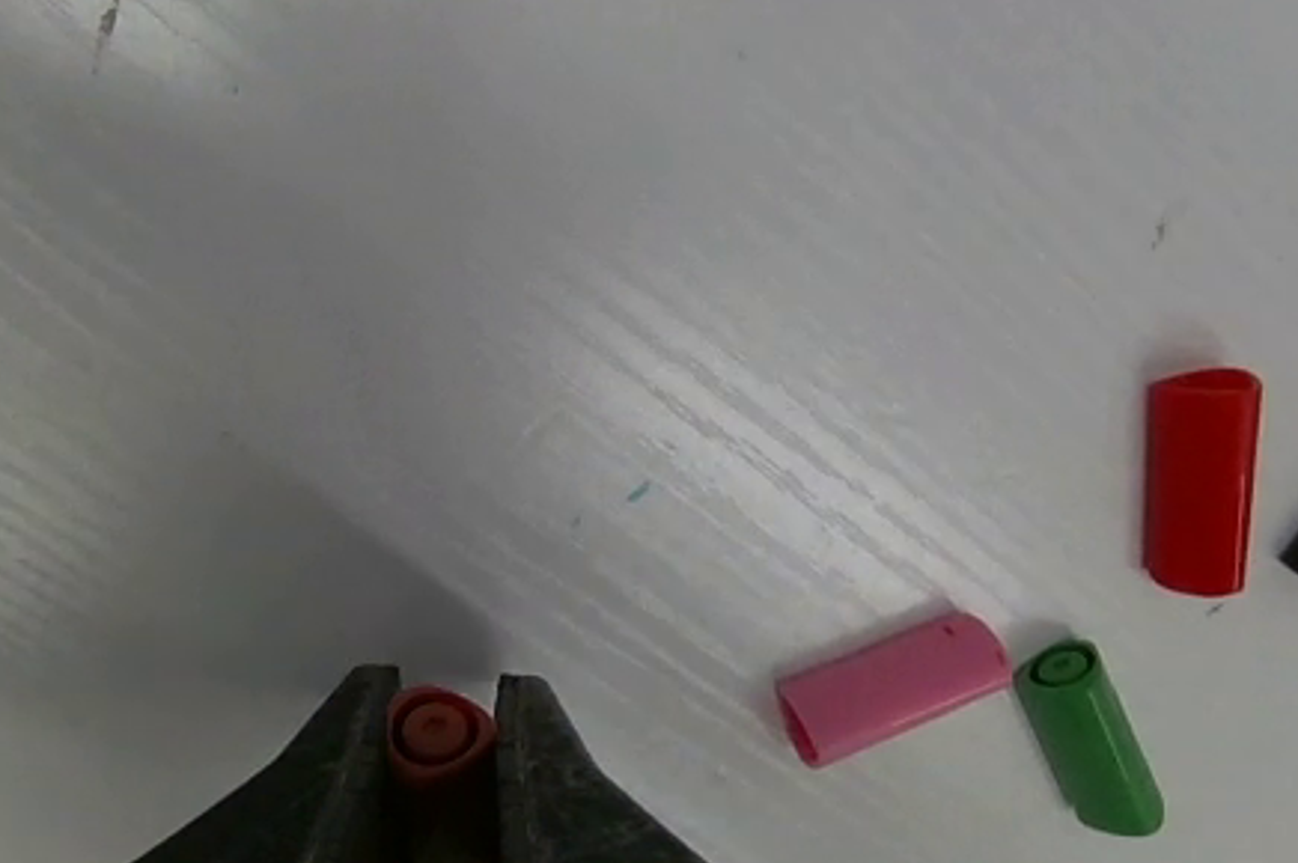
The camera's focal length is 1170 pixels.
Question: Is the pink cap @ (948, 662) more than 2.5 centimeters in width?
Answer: no

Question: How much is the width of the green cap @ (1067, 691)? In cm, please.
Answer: 1.3 centimeters

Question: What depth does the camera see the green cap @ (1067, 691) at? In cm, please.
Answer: 16.5 centimeters

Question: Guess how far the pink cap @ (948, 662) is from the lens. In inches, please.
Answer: 6.3 inches

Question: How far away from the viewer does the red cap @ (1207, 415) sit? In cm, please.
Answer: 15.2 centimeters

